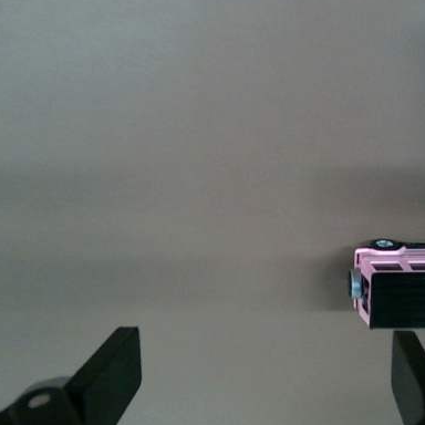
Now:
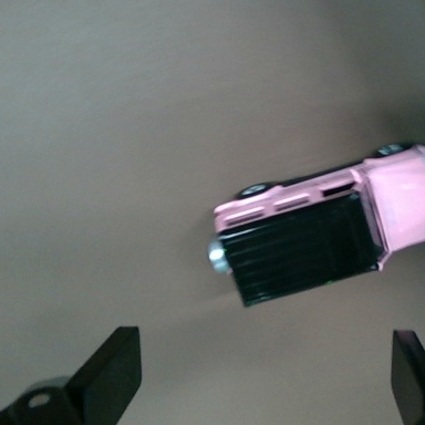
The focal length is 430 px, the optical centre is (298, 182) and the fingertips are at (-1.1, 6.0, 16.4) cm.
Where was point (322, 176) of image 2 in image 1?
out of view
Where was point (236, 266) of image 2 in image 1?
[375, 299]
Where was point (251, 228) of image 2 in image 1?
[393, 276]
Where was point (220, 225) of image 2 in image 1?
[364, 265]
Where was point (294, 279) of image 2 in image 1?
[411, 319]
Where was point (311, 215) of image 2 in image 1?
out of view
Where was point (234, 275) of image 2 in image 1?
[369, 304]
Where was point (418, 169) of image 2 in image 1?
out of view
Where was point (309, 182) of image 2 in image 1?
out of view
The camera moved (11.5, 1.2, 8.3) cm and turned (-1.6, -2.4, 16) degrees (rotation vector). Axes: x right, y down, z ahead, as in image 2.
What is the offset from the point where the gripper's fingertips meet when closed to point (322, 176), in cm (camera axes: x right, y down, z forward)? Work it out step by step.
Same point in image 1: out of view, so can't triangulate
Depth by eye ≈ 23.6 cm
Right of the camera = (x − centre x) × depth ÷ focal length = (322 − 298) × 23.6 ÷ 430 = 1.3 cm
Down from the camera = (y − centre y) × depth ÷ focal length = (176 − 182) × 23.6 ÷ 430 = -0.3 cm
From the fingertips = (right, down, depth) − fingertips = (1.3, -0.3, 23.6) − (-1.1, 6.0, 16.4) = (2.4, -6.3, 7.2) cm
Between the fingers? no
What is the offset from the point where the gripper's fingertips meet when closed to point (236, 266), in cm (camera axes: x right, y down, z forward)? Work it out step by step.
Same point in image 1: (375, 299)
Lens distortion: small
With the camera's turn undone = (375, 299) rotated by (1.6, 2.4, -16) degrees = (421, 259)
Parallax in x = 421 − 236 = 185 px
Pixels from centre = 421 − 298 = 123 px
Depth = (focal length × move right − pixels from centre × move ahead) ÷ parallax = (430 × 11.5 − 123 × 8.3) ÷ 185 = (4945 − 1020.9) ÷ 185 = 3924.1 ÷ 185 = 21.2 cm
Right of the camera = (x − centre x) × depth ÷ focal length = (236 − 298) × 21.2 ÷ 430 = -3.1 cm
Down from the camera = (y − centre y) × depth ÷ focal length = (266 − 182) × 21.2 ÷ 430 = 4.1 cm
From the fingertips = (right, down, depth) − fingertips = (-3.1, 4.1, 21.2) − (-1.1, 6.0, 16.4) = (-2.0, -1.9, 4.8) cm
Between the fingers? no
